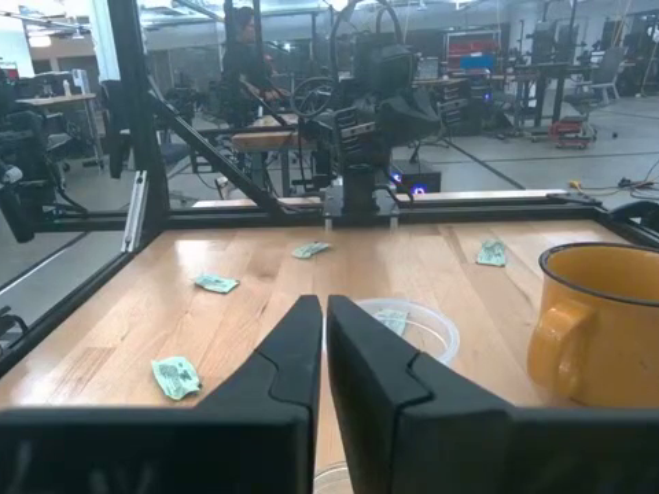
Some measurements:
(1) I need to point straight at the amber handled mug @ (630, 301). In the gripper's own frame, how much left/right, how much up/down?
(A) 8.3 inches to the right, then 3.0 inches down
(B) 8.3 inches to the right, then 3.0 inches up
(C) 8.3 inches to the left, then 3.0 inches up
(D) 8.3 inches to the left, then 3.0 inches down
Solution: A
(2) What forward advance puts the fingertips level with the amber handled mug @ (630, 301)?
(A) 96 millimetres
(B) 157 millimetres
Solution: B
